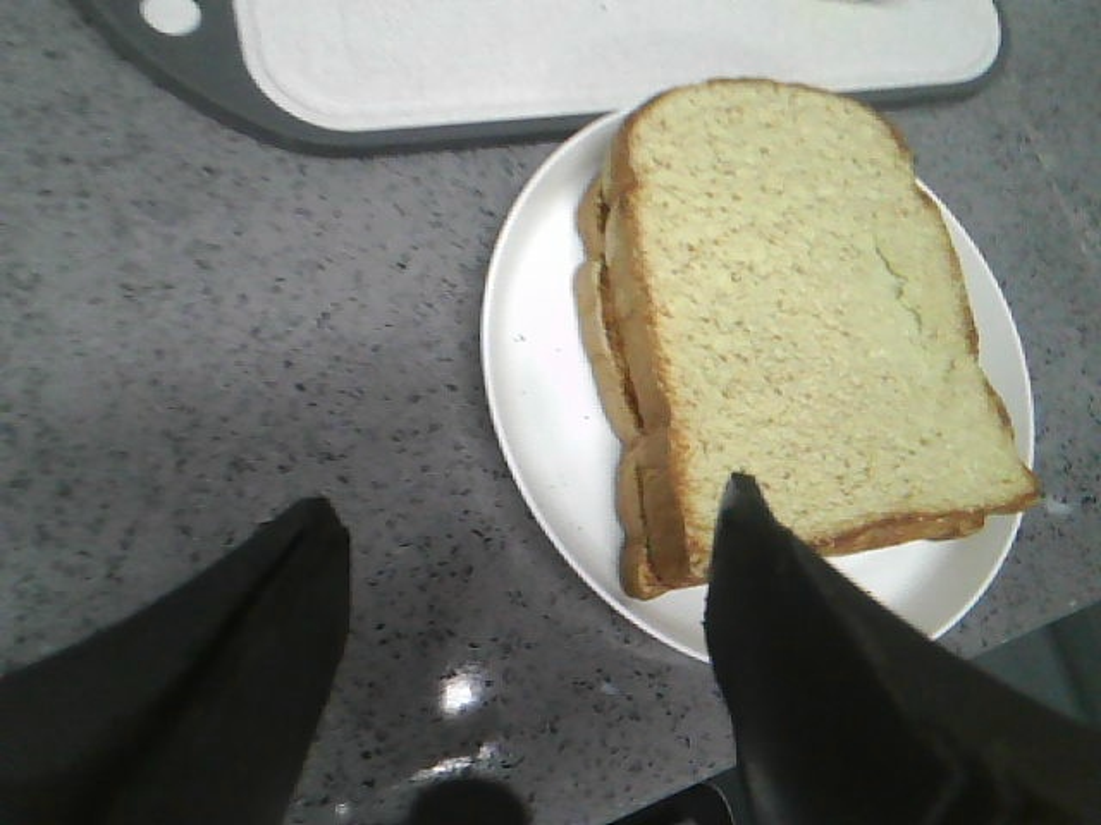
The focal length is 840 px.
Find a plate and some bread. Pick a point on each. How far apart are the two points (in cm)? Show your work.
Plate: at (559, 446), depth ≈ 24.4 cm
Bread: at (778, 327), depth ≈ 23.6 cm
Offset in the image plane ≈ 7.0 cm
Depth offset = 24.4 - 23.6 = 0.8 cm
Distance = sqrt(offset in the image plane^2 + depth offset^2) = sqrt(7.0^2 + 0.8^2) = 7.0 cm
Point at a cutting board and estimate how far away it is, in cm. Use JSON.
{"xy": [319, 76], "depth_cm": 25.4}
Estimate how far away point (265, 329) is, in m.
0.232
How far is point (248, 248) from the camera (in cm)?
23.7
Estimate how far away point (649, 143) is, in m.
0.240
